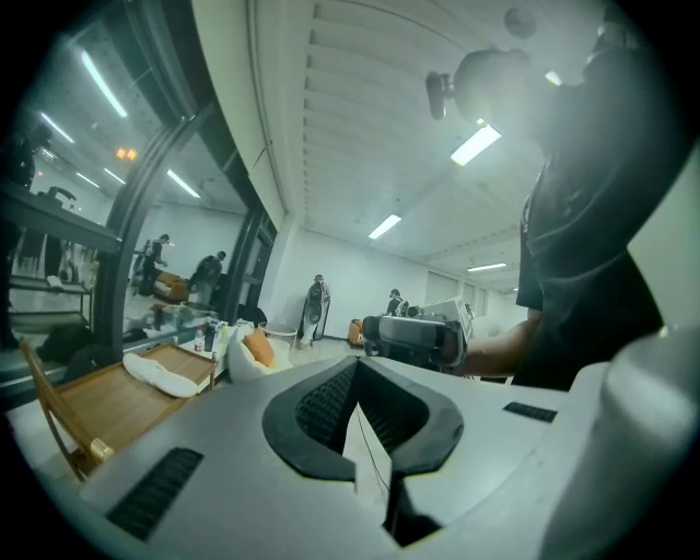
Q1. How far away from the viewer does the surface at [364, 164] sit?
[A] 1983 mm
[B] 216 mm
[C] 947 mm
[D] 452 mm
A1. A

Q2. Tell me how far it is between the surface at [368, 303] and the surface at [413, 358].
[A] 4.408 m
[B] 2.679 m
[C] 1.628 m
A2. A

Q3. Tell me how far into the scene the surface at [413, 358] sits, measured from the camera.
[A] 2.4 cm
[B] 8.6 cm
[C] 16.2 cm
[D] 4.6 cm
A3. C

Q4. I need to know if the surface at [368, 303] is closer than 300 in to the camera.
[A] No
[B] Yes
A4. B

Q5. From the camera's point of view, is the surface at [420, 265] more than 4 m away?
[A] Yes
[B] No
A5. A

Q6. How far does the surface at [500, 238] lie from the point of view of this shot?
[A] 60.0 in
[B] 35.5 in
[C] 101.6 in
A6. C

